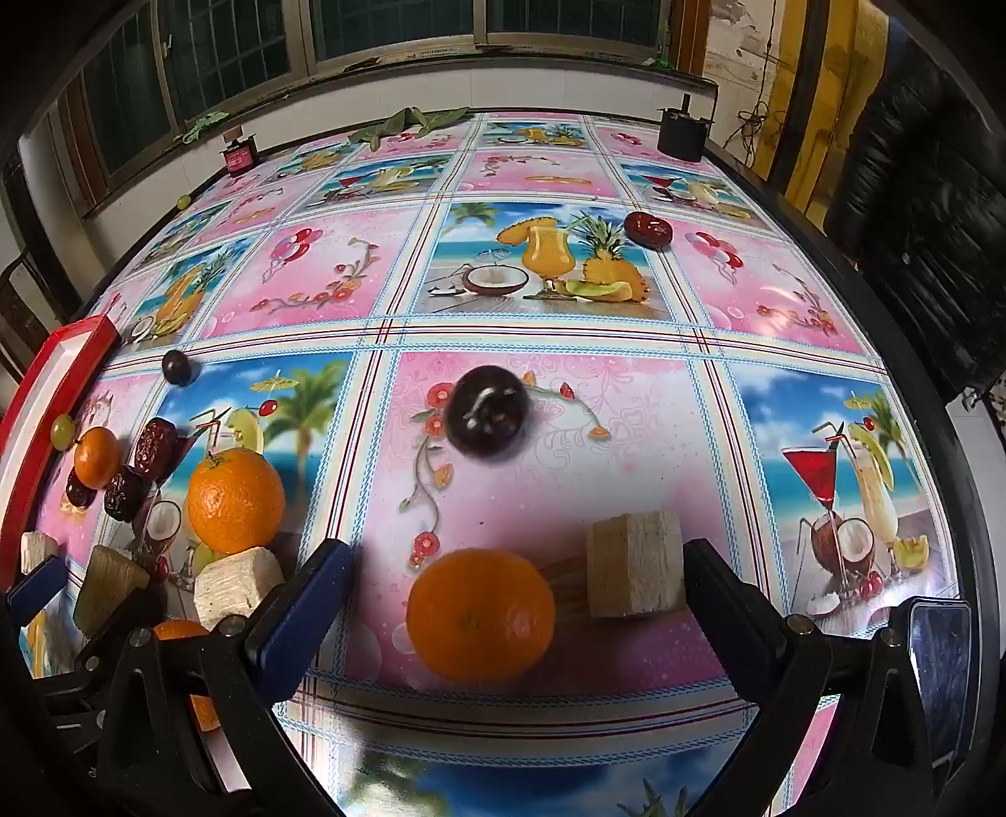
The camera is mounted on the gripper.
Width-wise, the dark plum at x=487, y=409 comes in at 27 millimeters.
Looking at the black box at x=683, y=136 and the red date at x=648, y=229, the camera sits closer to the red date.
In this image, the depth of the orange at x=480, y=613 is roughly 77 millimeters.
